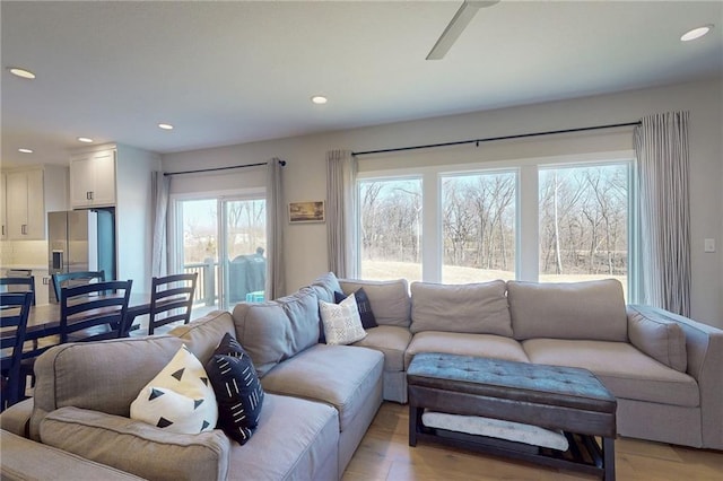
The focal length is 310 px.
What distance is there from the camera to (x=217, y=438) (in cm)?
92

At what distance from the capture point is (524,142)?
10.5 feet

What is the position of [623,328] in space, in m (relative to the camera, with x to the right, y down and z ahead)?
(2.05, 0.69, 2.46)

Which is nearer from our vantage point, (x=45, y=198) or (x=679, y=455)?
(x=679, y=455)

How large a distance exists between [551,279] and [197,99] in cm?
390

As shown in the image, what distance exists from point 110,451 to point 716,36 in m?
3.87

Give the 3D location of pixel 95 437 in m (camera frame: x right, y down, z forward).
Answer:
(-0.82, 0.61, 0.97)

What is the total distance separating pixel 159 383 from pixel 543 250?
3.36m

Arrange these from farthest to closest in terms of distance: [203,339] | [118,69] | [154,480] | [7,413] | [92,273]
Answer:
[92,273] → [118,69] → [203,339] → [7,413] → [154,480]

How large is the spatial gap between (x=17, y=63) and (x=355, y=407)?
3313 millimetres

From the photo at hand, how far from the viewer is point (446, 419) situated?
192cm

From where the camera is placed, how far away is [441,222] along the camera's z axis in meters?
3.56

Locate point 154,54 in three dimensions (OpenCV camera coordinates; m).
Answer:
(-1.44, -1.29, 2.19)

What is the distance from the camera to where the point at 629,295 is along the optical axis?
299cm

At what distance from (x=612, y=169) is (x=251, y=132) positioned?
3.95 metres

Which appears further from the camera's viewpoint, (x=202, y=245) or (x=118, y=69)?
(x=202, y=245)

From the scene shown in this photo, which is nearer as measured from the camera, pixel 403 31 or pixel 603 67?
pixel 403 31

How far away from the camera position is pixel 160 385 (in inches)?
47.4

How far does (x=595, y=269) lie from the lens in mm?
3098

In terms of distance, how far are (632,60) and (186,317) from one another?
410cm

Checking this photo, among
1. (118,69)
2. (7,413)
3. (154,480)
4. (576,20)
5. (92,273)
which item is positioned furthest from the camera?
(92,273)

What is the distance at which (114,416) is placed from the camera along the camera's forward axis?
3.64 feet

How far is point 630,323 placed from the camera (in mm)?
2434
